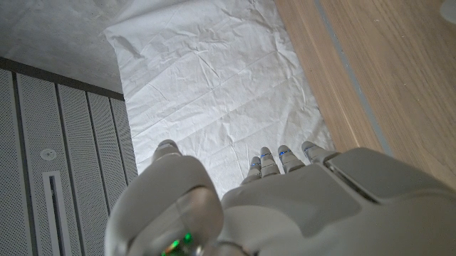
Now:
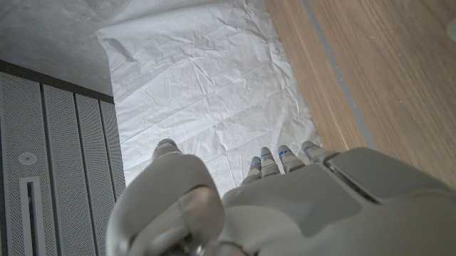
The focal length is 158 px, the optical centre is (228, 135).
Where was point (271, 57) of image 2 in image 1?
[277, 46]
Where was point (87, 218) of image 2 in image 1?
[104, 209]
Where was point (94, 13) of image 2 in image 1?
[101, 12]
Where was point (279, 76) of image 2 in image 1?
[285, 66]
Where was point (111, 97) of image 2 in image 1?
[121, 94]
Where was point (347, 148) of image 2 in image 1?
[353, 136]
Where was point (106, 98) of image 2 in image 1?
[116, 95]
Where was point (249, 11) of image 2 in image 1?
[253, 0]
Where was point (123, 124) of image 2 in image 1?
[133, 119]
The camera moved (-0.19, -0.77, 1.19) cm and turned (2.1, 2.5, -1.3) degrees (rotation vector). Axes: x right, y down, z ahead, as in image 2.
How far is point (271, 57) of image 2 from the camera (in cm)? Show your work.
Match in image 1: (277, 46)
Lens distortion: small, but non-square pixels can throw off triangulation
Depth by eye ~ 60.2 cm
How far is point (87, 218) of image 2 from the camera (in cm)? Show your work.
Match in image 1: (104, 209)
Lens distortion: small, but non-square pixels can throw off triangulation
Depth by eye ~ 113.4 cm
